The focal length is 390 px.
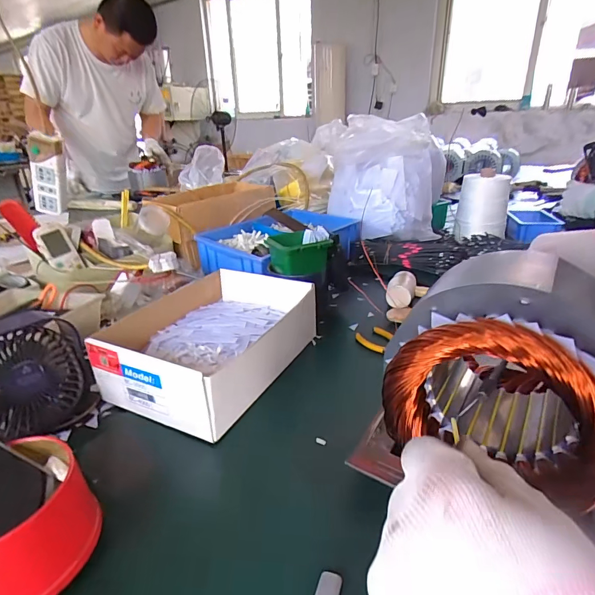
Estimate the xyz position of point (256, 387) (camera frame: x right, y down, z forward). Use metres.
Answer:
(-0.046, 0.099, 0.433)

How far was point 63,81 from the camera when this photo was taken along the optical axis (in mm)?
1608

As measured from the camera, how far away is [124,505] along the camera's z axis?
330 mm

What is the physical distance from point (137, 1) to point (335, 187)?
1.242 meters

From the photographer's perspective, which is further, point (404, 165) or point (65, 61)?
point (65, 61)

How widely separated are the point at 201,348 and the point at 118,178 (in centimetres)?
164.6

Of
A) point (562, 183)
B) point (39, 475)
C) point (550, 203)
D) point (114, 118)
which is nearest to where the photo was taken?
point (39, 475)

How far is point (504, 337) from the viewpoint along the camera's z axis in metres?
0.208

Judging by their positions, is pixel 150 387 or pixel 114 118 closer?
pixel 150 387

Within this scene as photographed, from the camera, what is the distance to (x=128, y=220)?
0.857 metres

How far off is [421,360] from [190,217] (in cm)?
77.2

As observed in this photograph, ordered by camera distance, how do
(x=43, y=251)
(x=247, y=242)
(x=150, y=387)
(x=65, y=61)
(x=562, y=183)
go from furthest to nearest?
(x=562, y=183) > (x=65, y=61) > (x=247, y=242) > (x=43, y=251) > (x=150, y=387)

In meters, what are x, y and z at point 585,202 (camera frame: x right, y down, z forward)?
(0.758, -0.250, 1.032)

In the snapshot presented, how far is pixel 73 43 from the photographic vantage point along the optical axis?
1.582 metres

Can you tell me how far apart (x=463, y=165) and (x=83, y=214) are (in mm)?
1678

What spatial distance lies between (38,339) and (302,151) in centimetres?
93.5

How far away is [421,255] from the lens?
0.780 meters

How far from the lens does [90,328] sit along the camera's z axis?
58.0 cm

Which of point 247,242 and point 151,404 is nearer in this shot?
point 151,404

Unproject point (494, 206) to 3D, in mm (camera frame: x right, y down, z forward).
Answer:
(439, -204, 873)

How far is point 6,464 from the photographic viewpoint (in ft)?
0.948

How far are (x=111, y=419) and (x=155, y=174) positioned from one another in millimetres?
1500

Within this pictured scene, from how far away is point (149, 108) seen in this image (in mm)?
2078
